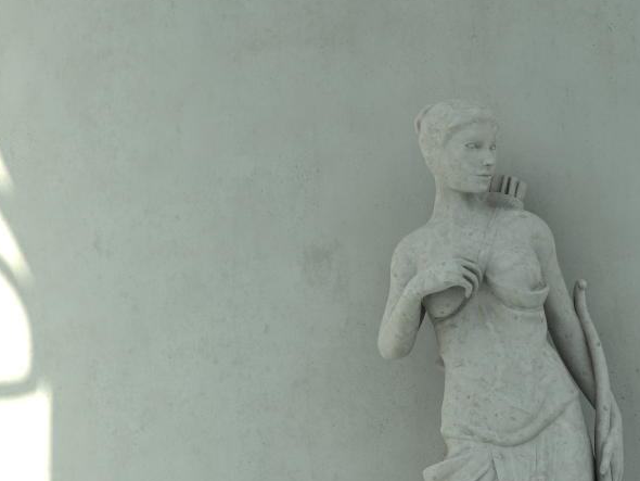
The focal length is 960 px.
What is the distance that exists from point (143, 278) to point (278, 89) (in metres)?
0.99

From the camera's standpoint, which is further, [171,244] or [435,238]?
[171,244]

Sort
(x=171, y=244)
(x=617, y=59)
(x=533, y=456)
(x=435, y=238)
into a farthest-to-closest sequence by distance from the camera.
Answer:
(x=171, y=244), (x=617, y=59), (x=435, y=238), (x=533, y=456)

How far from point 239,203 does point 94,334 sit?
820 millimetres

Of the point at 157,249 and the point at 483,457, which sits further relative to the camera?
the point at 157,249

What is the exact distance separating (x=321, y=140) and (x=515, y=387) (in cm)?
141

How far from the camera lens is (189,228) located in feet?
13.7

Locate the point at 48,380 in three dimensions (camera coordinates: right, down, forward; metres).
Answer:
(-1.14, 0.59, 4.18)

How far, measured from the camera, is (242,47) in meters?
4.24

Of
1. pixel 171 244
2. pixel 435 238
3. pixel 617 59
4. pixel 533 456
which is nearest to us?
pixel 533 456

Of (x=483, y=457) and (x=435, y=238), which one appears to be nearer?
(x=483, y=457)

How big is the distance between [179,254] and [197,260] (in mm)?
84

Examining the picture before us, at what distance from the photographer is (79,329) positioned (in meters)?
4.19

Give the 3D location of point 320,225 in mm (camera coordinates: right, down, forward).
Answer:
(4, -64, 4054)

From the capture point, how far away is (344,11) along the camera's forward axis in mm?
4170

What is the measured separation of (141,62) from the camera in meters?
4.31

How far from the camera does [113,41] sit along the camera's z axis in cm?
435

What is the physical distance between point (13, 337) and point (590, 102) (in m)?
2.63

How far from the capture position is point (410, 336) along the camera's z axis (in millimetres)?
3406

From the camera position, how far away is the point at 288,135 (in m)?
4.14

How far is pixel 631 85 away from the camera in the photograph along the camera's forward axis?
3888mm

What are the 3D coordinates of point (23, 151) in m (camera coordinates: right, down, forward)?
(-1.30, -0.39, 4.36)

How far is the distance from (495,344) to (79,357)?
6.02 feet
